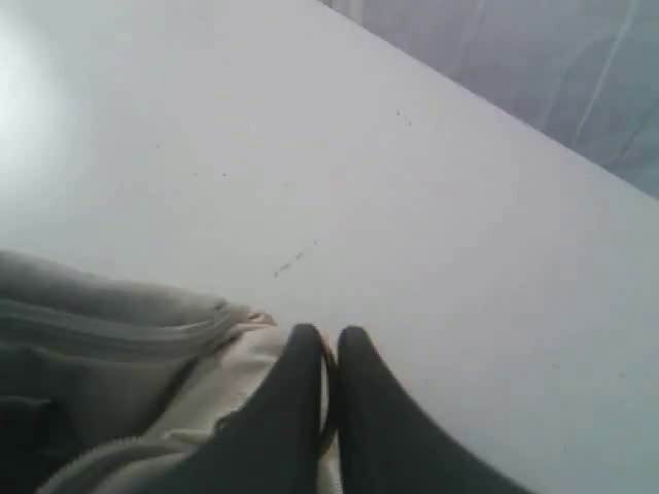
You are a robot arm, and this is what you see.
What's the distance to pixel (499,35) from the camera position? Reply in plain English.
48cm from the camera.
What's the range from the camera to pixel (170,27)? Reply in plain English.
Around 59cm.
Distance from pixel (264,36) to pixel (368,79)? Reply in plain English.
Looks like 14cm.
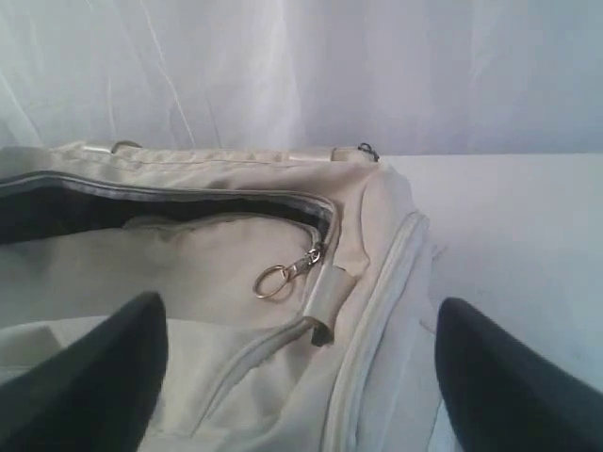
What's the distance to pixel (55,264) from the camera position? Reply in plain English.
46cm from the camera.
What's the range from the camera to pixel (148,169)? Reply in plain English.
Around 46cm.
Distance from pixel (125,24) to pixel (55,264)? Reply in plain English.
Looks like 40cm.
